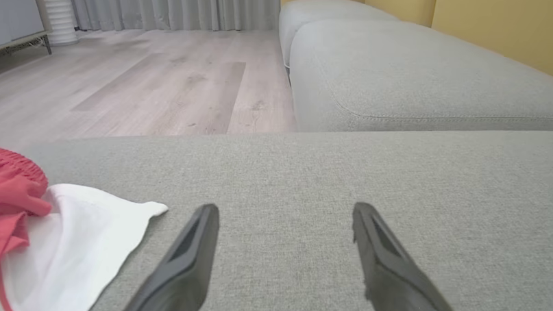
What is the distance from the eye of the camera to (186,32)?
11.171 feet

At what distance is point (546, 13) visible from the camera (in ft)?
2.751

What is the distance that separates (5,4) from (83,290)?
264.4cm

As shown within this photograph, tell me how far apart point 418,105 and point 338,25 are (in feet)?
2.605

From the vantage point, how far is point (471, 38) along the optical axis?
1.184 m

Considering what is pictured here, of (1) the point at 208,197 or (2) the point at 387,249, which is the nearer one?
(2) the point at 387,249

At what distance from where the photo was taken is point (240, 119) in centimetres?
142.8

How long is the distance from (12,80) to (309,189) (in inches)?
91.16

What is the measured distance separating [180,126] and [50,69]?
1370mm

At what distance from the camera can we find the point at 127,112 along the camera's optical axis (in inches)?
59.28

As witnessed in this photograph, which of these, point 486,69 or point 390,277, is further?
point 486,69

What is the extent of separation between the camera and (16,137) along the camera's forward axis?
1.271 m

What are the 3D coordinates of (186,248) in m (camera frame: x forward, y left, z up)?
(0.087, 0.024, -0.024)

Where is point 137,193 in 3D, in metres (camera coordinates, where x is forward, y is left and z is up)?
(0.281, 0.116, -0.032)

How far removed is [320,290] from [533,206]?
189 millimetres

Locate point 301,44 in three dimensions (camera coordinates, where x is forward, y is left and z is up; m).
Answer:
(1.226, -0.091, 0.390)

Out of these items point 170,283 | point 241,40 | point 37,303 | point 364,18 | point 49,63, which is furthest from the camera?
point 241,40

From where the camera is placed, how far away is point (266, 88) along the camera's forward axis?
1806 mm

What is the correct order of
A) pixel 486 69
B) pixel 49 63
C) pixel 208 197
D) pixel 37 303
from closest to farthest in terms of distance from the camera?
1. pixel 37 303
2. pixel 208 197
3. pixel 486 69
4. pixel 49 63

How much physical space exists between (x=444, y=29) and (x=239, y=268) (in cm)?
149.5

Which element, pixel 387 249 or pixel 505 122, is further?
pixel 505 122

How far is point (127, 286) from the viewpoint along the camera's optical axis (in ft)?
0.634

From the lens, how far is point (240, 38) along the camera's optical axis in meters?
3.090
